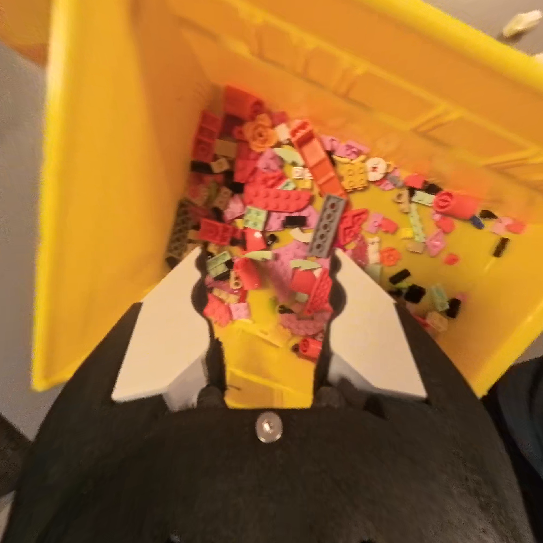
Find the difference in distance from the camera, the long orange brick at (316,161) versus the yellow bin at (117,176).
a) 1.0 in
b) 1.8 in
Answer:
b
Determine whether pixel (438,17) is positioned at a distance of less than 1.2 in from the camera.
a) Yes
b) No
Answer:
b
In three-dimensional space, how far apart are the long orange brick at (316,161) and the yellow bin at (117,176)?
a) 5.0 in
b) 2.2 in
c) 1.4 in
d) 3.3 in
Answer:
a
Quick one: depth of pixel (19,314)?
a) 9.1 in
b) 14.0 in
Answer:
a
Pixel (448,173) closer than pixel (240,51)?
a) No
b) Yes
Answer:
a
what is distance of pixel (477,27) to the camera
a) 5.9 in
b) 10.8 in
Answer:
a
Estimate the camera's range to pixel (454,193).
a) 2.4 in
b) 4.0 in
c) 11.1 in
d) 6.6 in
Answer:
d
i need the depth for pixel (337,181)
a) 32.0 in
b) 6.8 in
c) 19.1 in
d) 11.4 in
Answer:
b
